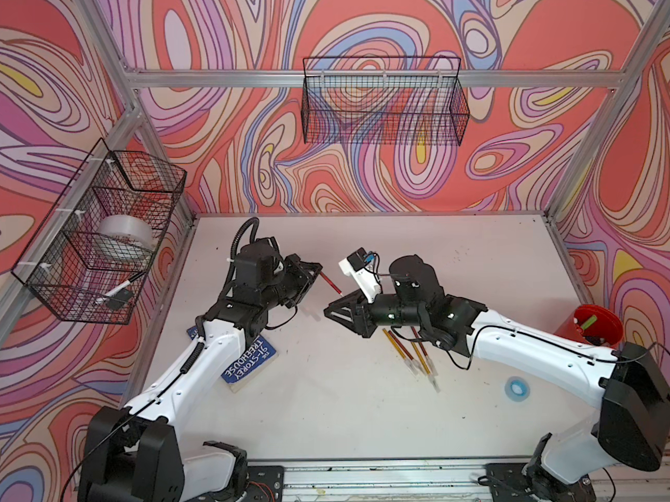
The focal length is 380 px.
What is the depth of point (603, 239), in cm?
101.5
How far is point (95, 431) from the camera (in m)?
0.409
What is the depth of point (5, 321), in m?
0.585
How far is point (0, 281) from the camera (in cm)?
60.3
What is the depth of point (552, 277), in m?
1.086
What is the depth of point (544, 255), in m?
1.134
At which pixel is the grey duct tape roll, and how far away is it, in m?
(126, 238), 0.741 m
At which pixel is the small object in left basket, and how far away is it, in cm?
(117, 297), 73.2 cm
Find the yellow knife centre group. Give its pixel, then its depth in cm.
(409, 364), 90.3 cm
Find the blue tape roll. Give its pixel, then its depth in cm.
(517, 388), 87.3 cm
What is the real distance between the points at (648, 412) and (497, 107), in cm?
79.6
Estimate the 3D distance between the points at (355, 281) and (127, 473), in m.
0.400
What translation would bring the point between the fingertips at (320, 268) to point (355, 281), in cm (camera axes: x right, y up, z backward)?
7.4, -1.5, 16.0
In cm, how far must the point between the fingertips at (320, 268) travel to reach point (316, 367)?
25.6
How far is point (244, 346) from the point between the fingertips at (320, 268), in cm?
27.9
